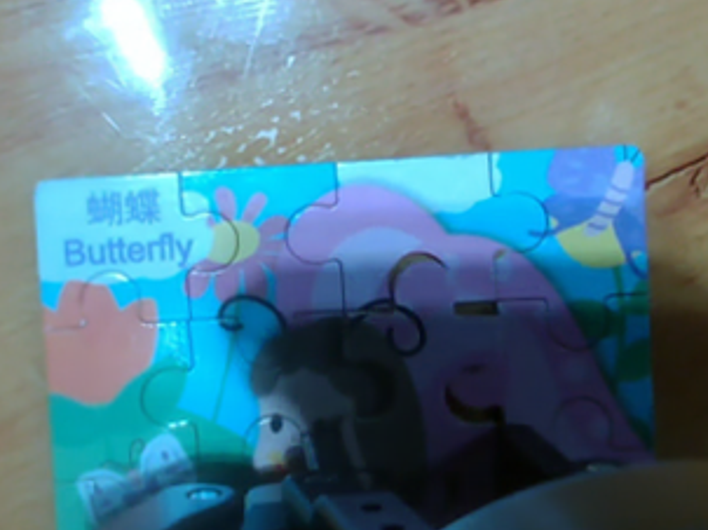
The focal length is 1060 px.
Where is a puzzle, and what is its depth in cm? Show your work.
Location: (310, 315)
Edges: (47, 363), (648, 326)
Apparent size = √((648 - 47)² + (363 - 326)²) = 602 px
Real size ≈ 12.1 cm
Depth = focal length · real size / apparent size = 1060 · 12.1 / 602 = 21.3 cm
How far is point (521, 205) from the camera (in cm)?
21.2
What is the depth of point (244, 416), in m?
0.213
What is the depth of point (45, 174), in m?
0.212
